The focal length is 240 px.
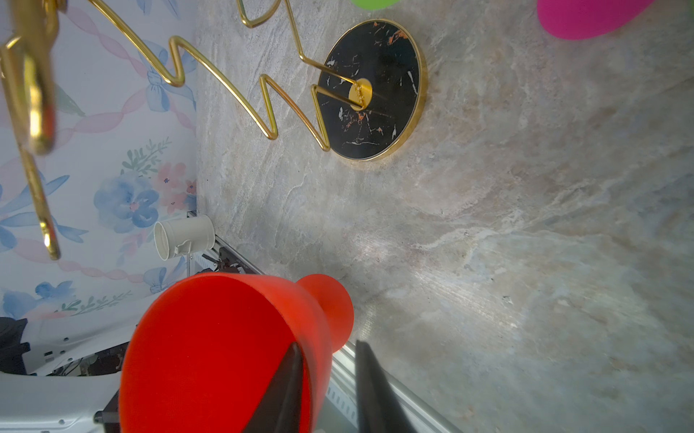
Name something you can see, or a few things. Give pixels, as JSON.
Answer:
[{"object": "rack", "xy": [37, 112]}]

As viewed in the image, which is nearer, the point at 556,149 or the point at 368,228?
the point at 556,149

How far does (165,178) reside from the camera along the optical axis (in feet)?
2.219

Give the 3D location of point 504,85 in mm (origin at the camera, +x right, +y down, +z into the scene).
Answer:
(171, -119, 234)

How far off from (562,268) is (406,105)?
21.5 centimetres

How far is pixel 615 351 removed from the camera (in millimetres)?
213

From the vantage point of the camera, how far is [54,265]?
559 mm

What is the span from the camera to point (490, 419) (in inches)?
11.21

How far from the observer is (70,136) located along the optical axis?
508mm

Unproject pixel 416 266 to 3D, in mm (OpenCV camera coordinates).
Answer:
(114, 61, 316)

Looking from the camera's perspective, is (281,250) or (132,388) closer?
(132,388)

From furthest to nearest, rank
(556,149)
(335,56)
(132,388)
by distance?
(335,56) > (556,149) > (132,388)

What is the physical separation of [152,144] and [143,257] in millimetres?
308

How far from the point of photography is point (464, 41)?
9.82 inches

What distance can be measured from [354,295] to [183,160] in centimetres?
61.1

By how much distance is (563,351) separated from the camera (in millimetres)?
235

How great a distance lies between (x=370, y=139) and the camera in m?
0.310

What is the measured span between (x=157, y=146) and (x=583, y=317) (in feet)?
2.745
